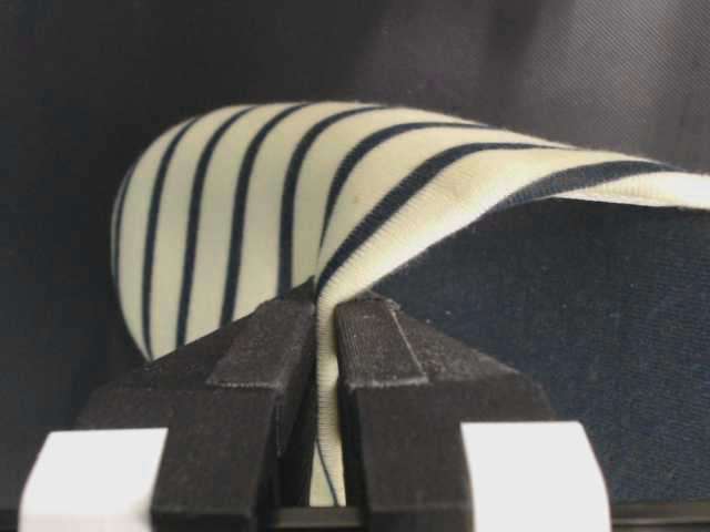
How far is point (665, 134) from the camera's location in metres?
0.223

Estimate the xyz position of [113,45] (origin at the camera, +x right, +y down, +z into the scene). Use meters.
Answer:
(-0.071, -0.067, 0.220)

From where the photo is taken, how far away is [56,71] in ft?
0.726

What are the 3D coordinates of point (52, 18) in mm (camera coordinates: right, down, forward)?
(-90, -76, 219)

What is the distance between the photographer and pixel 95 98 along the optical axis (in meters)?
0.222

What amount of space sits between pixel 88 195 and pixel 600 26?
0.170 metres

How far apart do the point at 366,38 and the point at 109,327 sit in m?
0.125

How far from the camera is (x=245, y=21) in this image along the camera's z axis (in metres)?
0.218

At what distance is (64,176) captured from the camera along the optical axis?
22.5 centimetres

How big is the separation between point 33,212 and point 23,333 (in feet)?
0.132

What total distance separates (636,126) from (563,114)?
0.023 metres

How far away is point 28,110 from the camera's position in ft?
0.731

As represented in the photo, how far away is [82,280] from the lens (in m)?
0.229

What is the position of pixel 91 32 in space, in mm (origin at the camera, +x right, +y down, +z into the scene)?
(-78, -72, 220)

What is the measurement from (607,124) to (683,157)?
0.027 metres

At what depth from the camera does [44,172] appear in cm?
22.5

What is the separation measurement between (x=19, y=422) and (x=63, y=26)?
0.429 feet

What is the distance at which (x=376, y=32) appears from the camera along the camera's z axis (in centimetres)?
21.8
